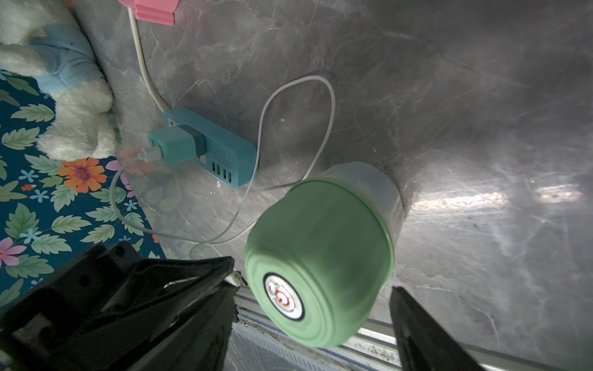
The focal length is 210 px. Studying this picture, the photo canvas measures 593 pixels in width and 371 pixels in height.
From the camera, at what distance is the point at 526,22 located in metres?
0.11

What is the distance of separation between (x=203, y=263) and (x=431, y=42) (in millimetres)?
220

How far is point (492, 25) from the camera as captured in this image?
0.11m

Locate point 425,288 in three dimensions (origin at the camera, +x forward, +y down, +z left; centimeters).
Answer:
(18.7, 9.0, -10.7)

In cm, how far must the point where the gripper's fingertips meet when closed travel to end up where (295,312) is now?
1.9

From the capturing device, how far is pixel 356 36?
153 mm

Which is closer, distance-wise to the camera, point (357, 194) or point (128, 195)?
point (357, 194)

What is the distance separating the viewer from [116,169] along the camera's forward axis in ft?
2.14

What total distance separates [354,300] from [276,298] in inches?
1.69

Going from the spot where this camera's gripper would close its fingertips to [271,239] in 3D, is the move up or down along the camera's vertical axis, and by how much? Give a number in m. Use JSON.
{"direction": "up", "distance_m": 0.022}

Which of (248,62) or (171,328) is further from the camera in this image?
(248,62)

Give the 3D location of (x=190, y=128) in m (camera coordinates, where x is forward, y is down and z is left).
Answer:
(0.263, -0.062, 0.146)

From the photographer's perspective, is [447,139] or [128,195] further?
[128,195]

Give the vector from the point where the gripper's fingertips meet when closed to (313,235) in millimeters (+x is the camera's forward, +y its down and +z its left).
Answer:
(8, -26, -3)

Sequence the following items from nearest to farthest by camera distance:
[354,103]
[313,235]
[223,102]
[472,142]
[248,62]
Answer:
[313,235]
[472,142]
[354,103]
[248,62]
[223,102]

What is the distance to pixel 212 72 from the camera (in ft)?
0.84

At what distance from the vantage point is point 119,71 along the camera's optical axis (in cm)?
40.9

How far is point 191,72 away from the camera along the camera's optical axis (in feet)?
0.91

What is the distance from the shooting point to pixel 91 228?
59.4 cm

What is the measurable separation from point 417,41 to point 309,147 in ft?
0.38

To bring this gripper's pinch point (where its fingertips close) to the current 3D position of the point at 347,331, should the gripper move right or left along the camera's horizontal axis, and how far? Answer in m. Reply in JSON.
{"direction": "right", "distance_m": 0.019}

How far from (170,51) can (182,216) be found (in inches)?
12.36

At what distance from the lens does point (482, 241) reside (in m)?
0.15

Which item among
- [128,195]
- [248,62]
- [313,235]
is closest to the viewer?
[313,235]

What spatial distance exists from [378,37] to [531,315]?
21.3cm

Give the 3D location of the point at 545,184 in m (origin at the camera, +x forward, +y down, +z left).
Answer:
(0.122, 0.002, -0.141)

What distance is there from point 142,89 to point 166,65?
0.387ft
